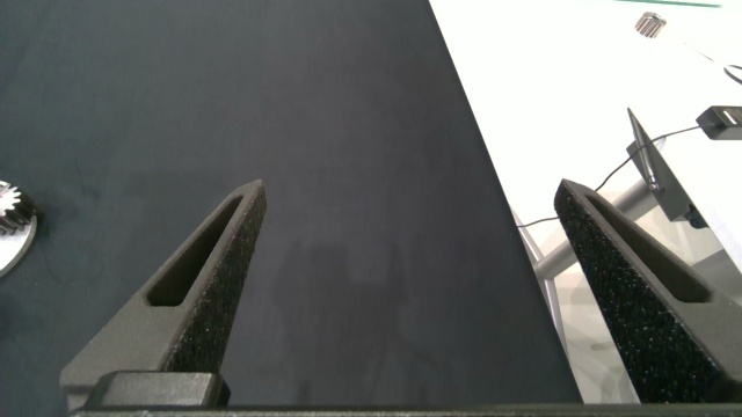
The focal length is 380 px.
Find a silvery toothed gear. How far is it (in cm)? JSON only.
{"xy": [16, 203], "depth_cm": 35.1}
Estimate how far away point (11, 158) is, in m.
0.415
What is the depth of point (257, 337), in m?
0.351
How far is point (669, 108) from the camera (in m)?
0.646
